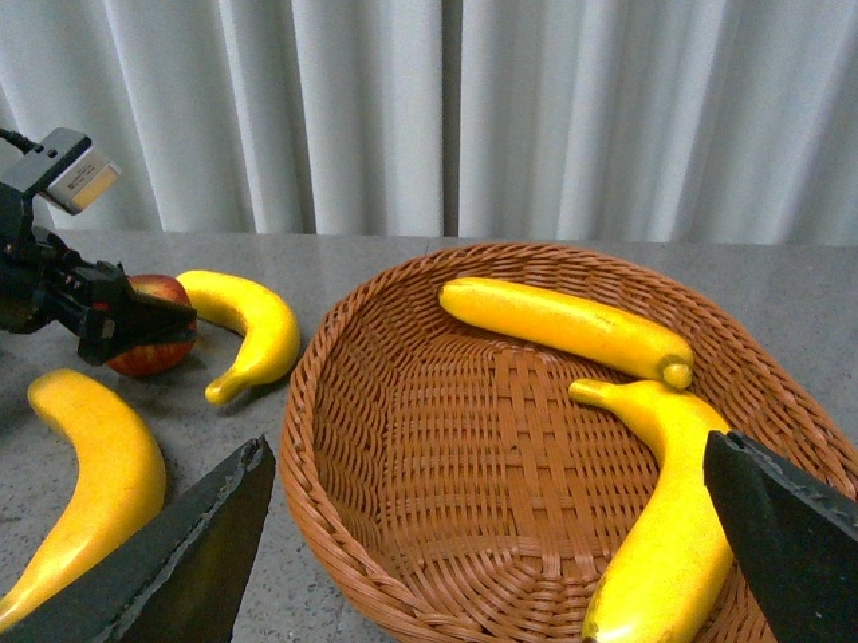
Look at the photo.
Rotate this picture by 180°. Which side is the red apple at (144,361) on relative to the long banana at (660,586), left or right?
right
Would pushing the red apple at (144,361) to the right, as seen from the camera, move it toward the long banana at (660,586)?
yes
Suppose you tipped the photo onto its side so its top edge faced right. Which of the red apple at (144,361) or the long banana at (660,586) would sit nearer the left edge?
the long banana
